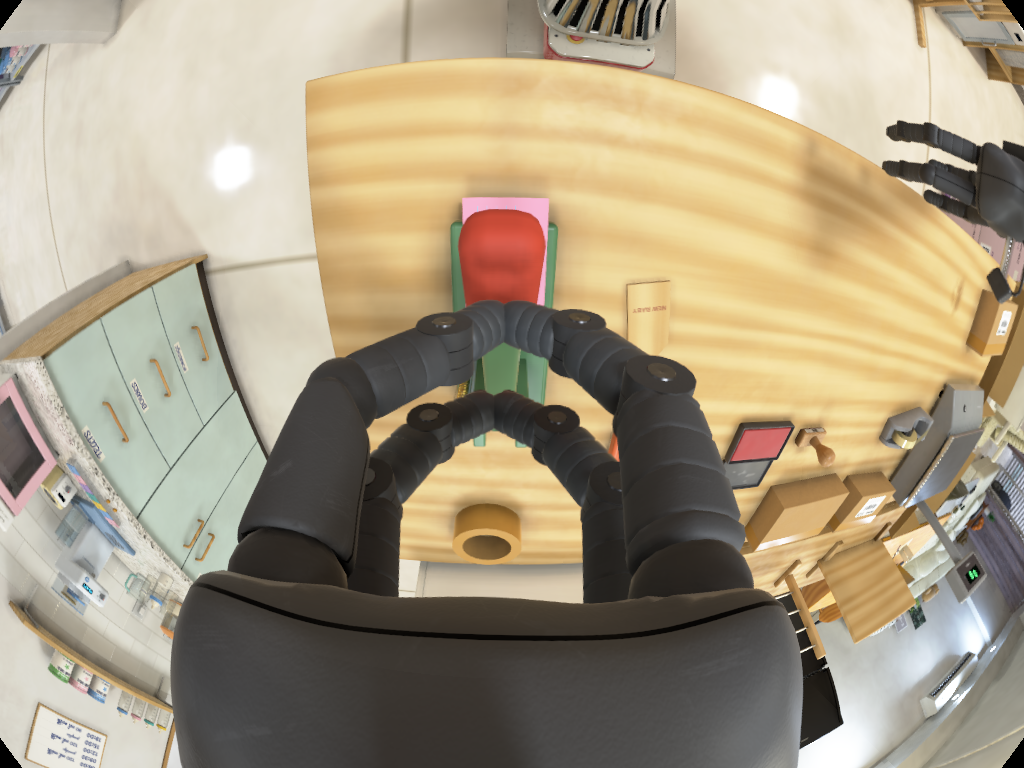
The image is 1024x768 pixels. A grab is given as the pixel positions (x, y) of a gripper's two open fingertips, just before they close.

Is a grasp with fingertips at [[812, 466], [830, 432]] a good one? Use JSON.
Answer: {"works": true}

